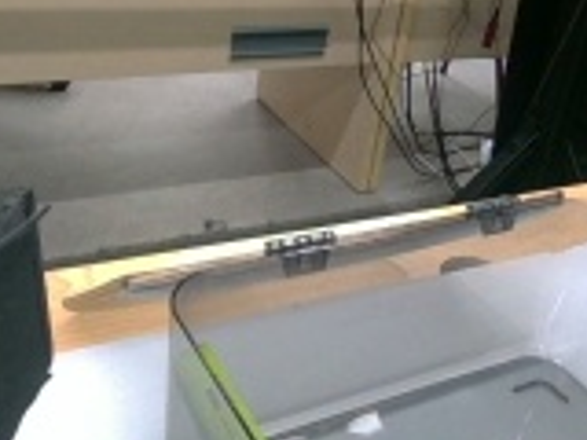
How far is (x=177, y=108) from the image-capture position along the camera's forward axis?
2.169m

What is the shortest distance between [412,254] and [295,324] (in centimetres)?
6.1

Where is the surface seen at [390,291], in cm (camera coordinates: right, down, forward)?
(4.4, 3.2, 35.7)

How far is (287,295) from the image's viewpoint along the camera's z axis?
0.325m

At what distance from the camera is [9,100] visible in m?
2.090

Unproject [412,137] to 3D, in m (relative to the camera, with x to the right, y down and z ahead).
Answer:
(0.297, -0.205, 1.947)

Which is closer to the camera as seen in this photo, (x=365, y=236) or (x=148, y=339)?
(x=365, y=236)

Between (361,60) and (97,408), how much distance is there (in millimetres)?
1392

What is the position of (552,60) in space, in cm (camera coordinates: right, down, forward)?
(49.4, -30.4, 147.5)

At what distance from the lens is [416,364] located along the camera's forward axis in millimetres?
404

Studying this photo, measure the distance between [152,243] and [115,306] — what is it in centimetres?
119.2

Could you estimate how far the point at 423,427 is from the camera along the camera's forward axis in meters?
0.380

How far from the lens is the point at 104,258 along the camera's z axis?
5.096 ft

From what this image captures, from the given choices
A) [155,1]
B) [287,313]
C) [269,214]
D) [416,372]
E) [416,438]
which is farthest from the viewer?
[269,214]

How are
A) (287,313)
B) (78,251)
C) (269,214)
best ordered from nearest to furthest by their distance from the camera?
(287,313) → (78,251) → (269,214)

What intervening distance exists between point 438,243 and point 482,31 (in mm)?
1513

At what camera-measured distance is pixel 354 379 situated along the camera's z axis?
38.6cm

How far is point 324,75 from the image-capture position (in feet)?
6.321

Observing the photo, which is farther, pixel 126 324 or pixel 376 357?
pixel 126 324

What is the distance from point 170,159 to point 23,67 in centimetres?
57.4

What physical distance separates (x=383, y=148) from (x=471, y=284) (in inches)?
57.32

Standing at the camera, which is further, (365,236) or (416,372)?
(416,372)

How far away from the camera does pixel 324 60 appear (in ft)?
5.348
